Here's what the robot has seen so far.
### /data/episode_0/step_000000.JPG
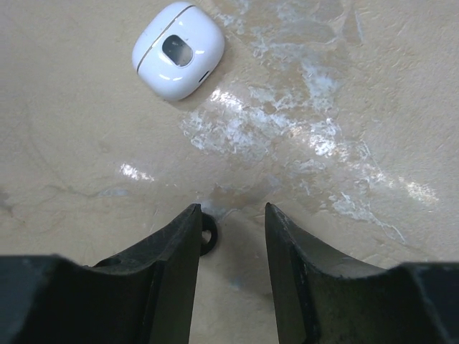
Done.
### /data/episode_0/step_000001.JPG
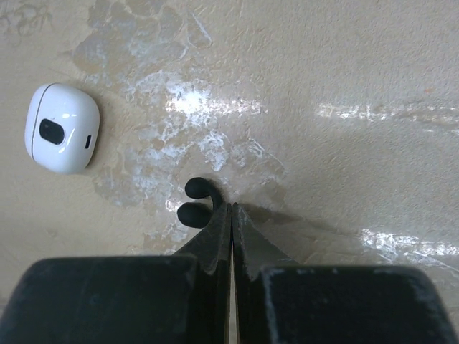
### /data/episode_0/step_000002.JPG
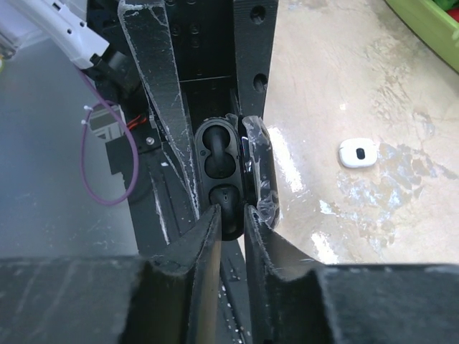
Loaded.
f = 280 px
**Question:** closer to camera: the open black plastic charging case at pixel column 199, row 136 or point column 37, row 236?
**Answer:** open black plastic charging case at pixel column 199, row 136

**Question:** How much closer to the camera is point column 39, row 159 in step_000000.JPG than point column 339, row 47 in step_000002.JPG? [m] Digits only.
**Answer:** 0.308

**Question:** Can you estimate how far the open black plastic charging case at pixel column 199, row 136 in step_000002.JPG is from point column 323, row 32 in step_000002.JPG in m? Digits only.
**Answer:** 0.488

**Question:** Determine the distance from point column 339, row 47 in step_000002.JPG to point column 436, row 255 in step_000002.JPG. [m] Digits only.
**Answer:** 0.376

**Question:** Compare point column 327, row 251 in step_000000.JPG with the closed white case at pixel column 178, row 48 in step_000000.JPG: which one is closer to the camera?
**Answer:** point column 327, row 251 in step_000000.JPG

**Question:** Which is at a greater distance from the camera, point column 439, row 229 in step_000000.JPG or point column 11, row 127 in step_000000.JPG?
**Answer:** point column 11, row 127 in step_000000.JPG

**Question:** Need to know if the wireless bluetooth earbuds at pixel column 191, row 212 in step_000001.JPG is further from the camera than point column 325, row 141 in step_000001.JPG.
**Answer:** yes

